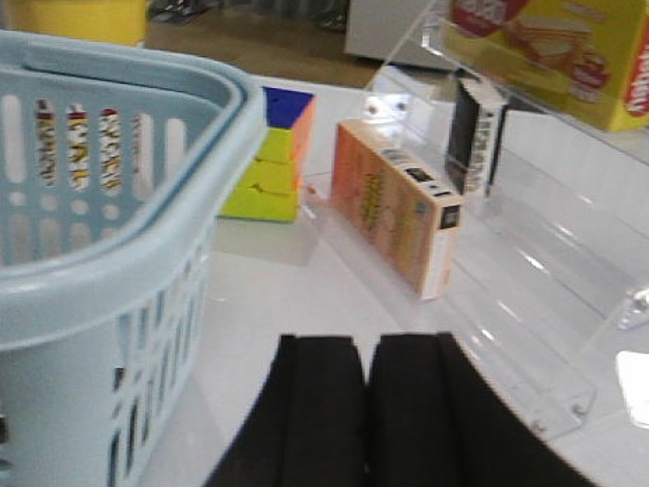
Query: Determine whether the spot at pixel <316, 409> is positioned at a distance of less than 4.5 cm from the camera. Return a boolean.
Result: False
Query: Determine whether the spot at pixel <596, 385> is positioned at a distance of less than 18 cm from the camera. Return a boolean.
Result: False
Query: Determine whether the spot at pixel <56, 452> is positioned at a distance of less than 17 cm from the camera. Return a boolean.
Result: False
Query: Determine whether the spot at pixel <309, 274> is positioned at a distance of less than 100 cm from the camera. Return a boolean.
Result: True
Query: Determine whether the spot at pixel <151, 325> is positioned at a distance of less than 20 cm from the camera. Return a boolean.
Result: False
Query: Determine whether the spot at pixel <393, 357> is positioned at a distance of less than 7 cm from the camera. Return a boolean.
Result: False
